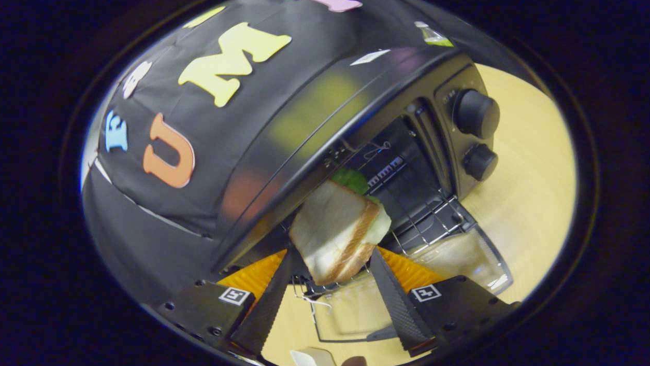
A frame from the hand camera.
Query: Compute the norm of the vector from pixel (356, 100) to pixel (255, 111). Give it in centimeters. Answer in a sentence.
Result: The distance from pixel (356, 100) to pixel (255, 111) is 50.1 cm.
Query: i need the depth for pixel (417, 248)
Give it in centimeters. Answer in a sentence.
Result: The estimated depth of pixel (417, 248) from the camera is 16.6 cm.
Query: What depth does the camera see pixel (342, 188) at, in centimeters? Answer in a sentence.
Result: Pixel (342, 188) appears at a camera distance of 17.1 cm.
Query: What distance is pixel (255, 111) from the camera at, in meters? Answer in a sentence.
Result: The camera is separated from pixel (255, 111) by 0.458 m.
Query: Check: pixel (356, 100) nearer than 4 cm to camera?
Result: No
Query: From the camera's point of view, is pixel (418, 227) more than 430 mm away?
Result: No
